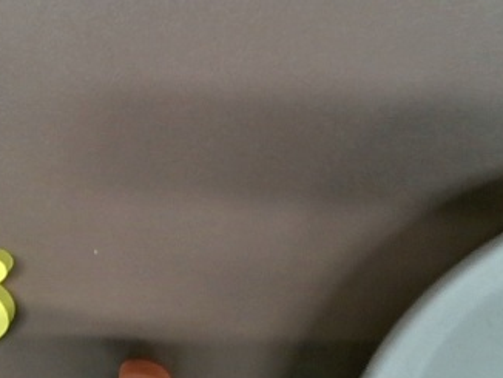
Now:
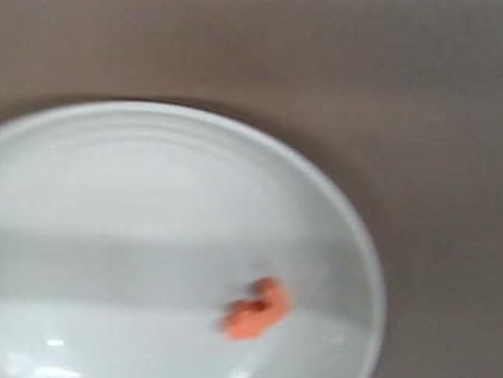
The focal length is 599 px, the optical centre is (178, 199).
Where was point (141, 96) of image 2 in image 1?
out of view
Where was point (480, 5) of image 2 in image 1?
out of view
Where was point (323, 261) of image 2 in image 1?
out of view
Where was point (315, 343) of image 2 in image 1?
out of view
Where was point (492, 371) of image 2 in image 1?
out of view
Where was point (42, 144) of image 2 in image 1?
out of view
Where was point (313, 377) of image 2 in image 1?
out of view
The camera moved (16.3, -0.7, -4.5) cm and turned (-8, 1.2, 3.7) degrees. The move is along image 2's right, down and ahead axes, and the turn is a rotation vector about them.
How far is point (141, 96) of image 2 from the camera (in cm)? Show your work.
Match in image 1: out of view, so can't triangulate
Depth by eye ≈ 21.8 cm
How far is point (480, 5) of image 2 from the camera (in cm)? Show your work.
Match in image 1: out of view, so can't triangulate
Depth by eye ≈ 20.8 cm
